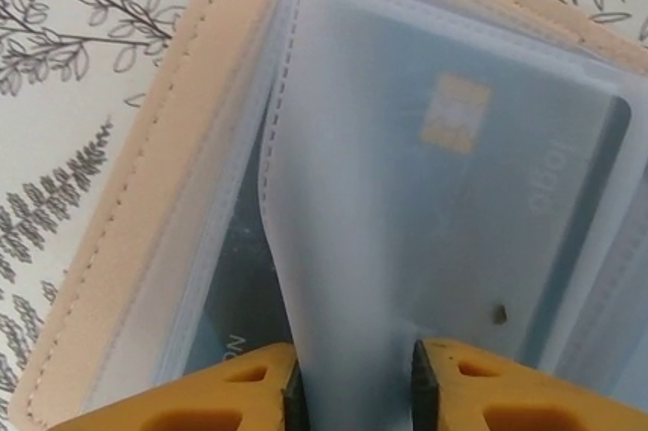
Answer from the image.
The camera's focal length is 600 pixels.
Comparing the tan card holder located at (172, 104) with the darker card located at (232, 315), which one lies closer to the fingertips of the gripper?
the darker card

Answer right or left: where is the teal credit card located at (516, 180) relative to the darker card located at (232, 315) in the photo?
right

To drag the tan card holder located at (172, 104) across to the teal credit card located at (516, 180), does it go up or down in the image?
down

